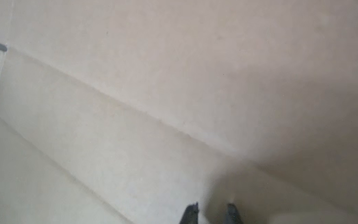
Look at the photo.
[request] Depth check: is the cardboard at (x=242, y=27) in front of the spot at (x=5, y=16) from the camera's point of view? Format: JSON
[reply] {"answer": true}
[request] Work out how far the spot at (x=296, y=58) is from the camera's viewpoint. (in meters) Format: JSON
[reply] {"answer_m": 0.081}
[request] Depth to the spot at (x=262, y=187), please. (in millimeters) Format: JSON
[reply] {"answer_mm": 94}
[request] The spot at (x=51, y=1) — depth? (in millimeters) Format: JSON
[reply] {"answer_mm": 165}
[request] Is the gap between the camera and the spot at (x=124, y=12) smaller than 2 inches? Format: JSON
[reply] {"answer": false}
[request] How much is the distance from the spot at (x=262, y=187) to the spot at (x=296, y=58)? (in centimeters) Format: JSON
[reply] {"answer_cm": 5.0}
